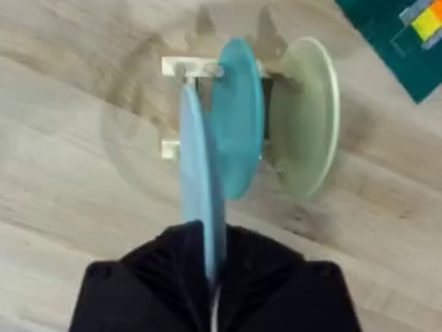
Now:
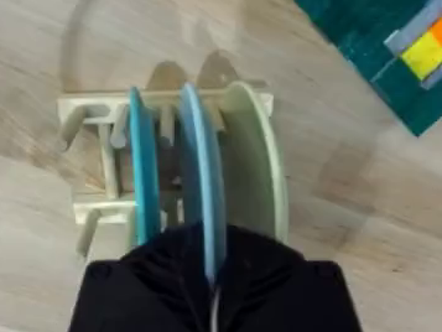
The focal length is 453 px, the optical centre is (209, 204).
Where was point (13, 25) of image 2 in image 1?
[133, 4]
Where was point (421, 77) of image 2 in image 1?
[424, 38]
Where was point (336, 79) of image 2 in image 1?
[359, 57]
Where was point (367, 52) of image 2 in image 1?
[381, 35]
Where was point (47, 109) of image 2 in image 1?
[148, 67]
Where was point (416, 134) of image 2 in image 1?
[417, 102]
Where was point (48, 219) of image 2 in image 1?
[137, 158]
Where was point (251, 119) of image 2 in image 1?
[315, 54]
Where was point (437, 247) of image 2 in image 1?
[435, 197]
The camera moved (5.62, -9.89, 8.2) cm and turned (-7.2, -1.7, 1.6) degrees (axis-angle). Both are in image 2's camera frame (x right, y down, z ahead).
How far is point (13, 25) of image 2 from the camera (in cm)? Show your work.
Same point in image 1: (133, 4)
Lens distortion: small
Without the rotation = (133, 4) rotated by (7.2, 1.7, -1.6) degrees = (135, -65)
Shift in x = 135 - 13 = 122 px
Pixels from centre = 135 - 209 = -74 px
Depth = (focal length × move right - pixels from centre × move ahead) / shift = (453 × 5.62 - (-74) × 8.2) / 122 = (2545.86 - (-606.8)) / 122 = 3152.66 / 122 = 25.8 cm
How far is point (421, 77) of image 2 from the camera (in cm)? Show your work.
Same point in image 1: (424, 38)
Lens distortion: small
Without the rotation = (424, 38) rotated by (7.2, 1.7, -1.6) degrees = (448, -40)
Shift in y = -40 - 77 = -117 px
Pixels from centre = -40 - 204 = -244 px
Depth = (focal length × move down - pixels from centre × move ahead) / shift = (453 × (-9.89) - (-244) × 8.2) / (-117) = (-4480.17 - (-2000.8)) / (-117) = -2479.37 / (-117) = 21.2 cm
